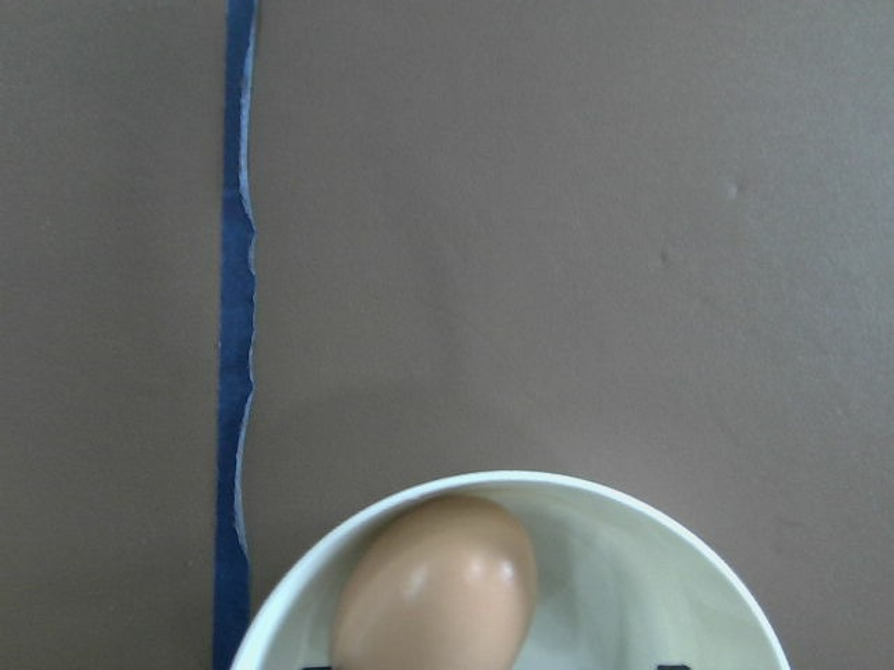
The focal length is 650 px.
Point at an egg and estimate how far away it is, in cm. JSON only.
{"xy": [439, 596], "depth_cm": 13.8}
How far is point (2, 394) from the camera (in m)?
0.184
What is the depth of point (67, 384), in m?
0.185
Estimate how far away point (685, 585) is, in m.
0.162
